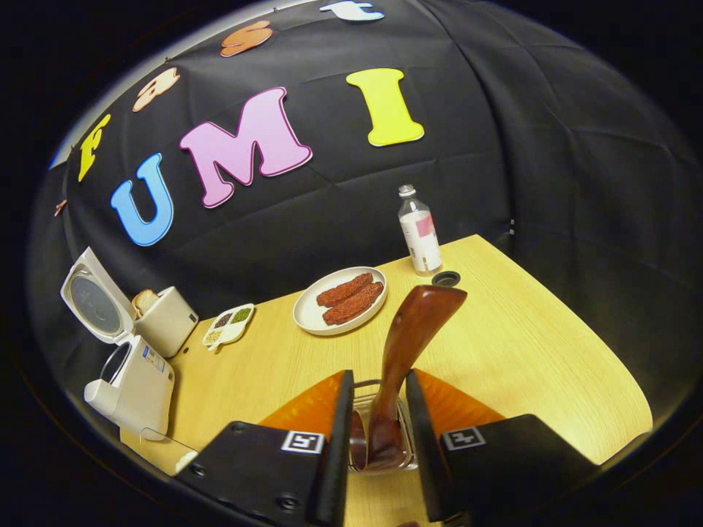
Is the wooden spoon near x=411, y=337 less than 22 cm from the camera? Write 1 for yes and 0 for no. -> 1
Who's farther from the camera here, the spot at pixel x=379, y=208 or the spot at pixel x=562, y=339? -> the spot at pixel x=379, y=208
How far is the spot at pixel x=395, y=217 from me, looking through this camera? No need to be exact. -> 65 cm
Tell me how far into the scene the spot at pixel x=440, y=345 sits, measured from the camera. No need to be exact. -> 28 cm
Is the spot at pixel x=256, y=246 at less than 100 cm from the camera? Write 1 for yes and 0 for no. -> 1
